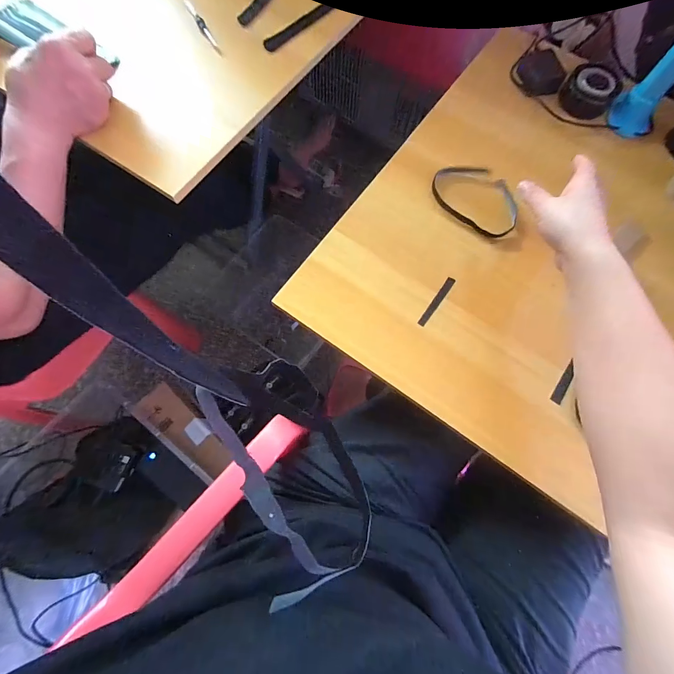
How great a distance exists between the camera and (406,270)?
411mm

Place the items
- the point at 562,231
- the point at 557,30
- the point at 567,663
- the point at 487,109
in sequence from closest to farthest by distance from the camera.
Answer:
the point at 562,231, the point at 567,663, the point at 487,109, the point at 557,30

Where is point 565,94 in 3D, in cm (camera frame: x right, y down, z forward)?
(36.2, -38.5, 53.0)

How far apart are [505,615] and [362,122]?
115.8 cm

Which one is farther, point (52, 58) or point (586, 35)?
point (586, 35)

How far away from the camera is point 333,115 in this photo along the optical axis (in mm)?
1013

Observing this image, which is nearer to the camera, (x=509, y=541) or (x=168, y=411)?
(x=509, y=541)

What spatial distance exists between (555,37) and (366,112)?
0.517 m

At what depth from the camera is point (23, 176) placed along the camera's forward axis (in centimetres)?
36.5

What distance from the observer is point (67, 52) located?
36.5 centimetres

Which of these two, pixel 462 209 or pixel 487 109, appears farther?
pixel 487 109

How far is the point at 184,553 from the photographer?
319mm

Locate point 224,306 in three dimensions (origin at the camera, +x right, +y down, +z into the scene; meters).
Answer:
(-0.305, -0.084, 0.907)

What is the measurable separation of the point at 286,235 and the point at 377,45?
1.906 ft

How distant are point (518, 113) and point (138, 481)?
36.02 inches

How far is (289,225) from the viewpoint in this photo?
2.741ft

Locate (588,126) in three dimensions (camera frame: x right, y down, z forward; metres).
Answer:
(0.393, -0.329, 0.521)

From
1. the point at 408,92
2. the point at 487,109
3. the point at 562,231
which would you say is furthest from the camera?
the point at 408,92

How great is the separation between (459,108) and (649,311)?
438 mm

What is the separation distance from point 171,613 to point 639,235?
0.620 metres

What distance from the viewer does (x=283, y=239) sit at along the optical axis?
849mm

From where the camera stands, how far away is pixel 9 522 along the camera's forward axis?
539 millimetres

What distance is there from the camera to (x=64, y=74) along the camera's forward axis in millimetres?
363
